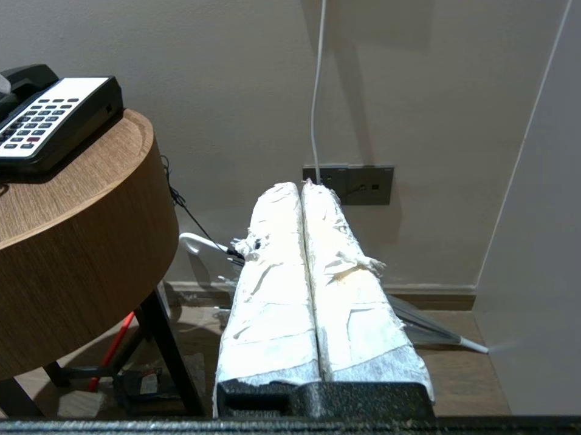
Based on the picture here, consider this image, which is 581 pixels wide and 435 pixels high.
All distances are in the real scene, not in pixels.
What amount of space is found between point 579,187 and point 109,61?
2.526ft

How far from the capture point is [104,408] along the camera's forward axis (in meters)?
0.843

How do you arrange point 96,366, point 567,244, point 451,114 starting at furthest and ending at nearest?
point 96,366
point 451,114
point 567,244

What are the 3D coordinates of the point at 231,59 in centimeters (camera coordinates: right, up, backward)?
(-10.1, 27.0, -66.4)

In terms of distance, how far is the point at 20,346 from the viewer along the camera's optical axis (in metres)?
0.374

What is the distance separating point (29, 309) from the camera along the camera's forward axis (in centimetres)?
36.0

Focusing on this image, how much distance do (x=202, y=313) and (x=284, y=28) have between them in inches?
27.76

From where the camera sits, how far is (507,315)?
0.796 metres

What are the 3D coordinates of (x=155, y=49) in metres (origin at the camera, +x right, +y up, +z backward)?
(-0.232, 0.290, -0.659)

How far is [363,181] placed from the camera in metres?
0.794

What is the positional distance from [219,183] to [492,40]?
54.0 cm

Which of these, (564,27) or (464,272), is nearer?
(564,27)

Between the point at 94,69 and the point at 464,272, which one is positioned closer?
the point at 94,69

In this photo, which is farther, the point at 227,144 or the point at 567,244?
the point at 227,144

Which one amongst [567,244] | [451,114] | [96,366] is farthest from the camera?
[96,366]

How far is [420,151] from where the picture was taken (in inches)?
29.50

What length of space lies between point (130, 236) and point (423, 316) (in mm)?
697

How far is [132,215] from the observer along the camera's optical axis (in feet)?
1.390

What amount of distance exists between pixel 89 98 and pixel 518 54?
65.1 centimetres

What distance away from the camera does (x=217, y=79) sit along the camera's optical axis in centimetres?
68.5

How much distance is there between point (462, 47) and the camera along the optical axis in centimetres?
63.9

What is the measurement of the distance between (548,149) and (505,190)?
15.1cm

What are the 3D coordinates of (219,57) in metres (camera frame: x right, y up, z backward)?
(-0.123, 0.275, -0.664)
